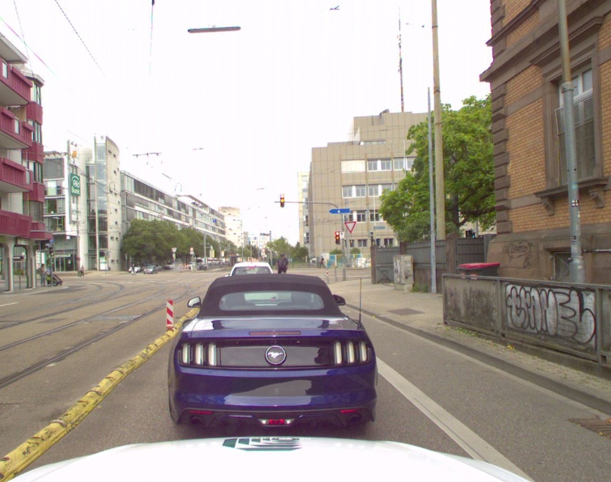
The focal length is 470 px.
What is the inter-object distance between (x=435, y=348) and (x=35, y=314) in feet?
39.6

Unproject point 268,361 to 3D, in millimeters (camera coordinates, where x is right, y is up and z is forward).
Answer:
(-296, -896, 3470)

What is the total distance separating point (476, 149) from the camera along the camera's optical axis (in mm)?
25450

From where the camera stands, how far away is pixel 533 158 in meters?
11.7

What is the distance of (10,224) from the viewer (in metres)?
25.5

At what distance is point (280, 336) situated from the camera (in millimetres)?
3661

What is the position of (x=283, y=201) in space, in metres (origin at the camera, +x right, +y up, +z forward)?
(-1.58, 2.44, 29.67)

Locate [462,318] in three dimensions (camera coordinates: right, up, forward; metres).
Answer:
(2.87, -1.44, 9.12)

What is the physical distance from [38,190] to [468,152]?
89.6 ft

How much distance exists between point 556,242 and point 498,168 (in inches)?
123

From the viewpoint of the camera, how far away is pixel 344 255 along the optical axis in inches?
2953

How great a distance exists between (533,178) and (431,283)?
6059mm

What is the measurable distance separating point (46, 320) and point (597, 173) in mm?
13466

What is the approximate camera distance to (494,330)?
8052 millimetres

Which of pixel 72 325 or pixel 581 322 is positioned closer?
pixel 581 322

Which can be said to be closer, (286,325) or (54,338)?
(286,325)

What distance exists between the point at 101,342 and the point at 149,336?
1.03 m

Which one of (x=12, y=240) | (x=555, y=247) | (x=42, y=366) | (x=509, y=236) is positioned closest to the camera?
(x=42, y=366)

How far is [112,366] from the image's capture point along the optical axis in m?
6.56

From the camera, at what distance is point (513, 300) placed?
7511 mm

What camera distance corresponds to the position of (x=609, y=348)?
5.67 m

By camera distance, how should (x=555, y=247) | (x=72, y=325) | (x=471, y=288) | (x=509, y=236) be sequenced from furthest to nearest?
(x=509, y=236) > (x=72, y=325) > (x=555, y=247) > (x=471, y=288)

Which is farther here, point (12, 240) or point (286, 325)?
point (12, 240)
